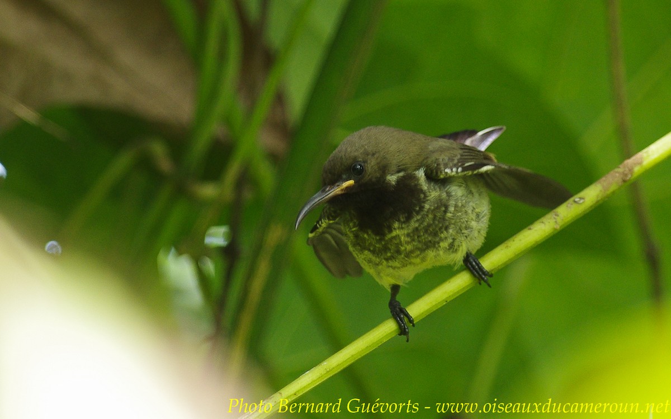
**Question:** Can you tell how far the bird seen at [413, 204] is from the camera, in centimeters?
**Answer:** 28.1 centimetres

